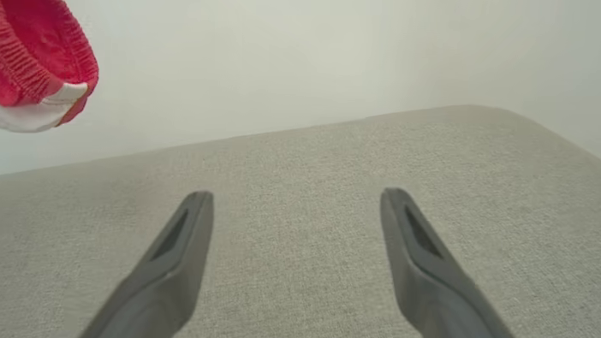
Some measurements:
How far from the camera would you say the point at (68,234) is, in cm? approx. 31.6cm
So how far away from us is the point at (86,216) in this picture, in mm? approx. 337mm
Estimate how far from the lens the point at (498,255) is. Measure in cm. approx. 26.0cm
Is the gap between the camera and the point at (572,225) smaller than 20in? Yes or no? yes
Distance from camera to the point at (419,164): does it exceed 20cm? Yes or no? yes
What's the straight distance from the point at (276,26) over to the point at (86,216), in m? approx. 0.370m
